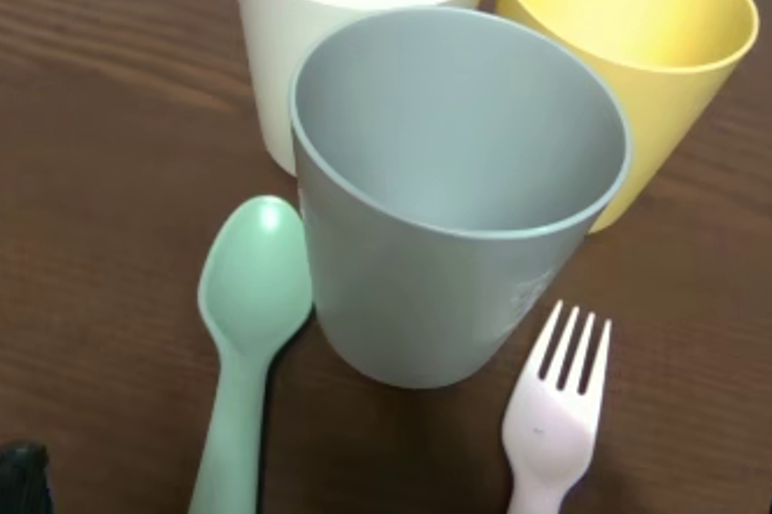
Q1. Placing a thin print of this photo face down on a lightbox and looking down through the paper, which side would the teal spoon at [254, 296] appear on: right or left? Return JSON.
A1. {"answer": "right"}

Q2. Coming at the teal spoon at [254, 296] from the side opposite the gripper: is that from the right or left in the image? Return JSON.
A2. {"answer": "left"}

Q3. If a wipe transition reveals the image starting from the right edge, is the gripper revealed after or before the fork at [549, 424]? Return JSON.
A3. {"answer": "after"}

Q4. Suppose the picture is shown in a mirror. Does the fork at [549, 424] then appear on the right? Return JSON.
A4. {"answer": "no"}

